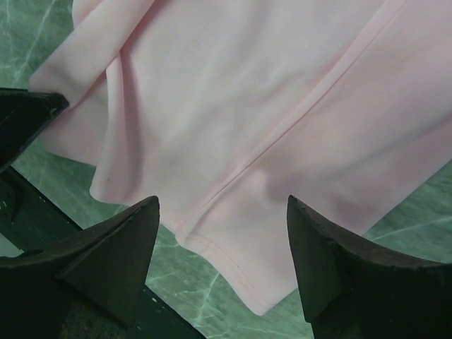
The TCP must translate sideways to align with the pink t-shirt at (247,92), by 0.6 inches right.
Seen from the camera, the pink t-shirt at (247,92) lies at a depth of 7.4 inches.
